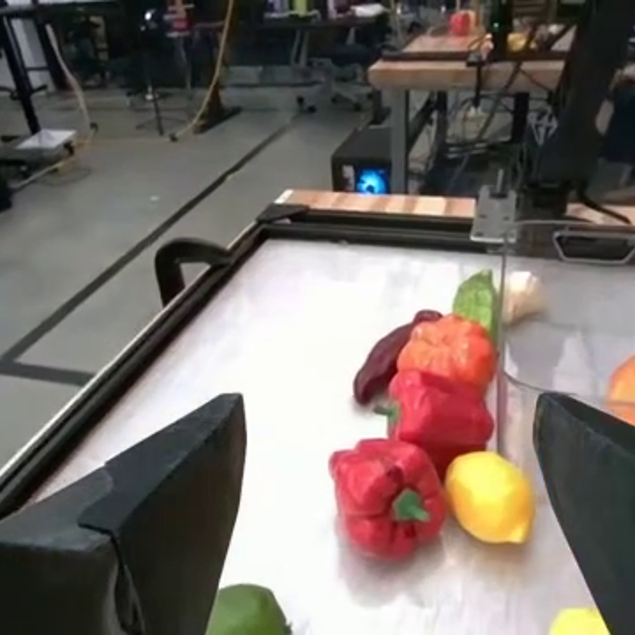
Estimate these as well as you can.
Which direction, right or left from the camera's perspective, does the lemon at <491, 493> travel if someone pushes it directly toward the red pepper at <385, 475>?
left
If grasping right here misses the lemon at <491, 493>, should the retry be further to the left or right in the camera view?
right
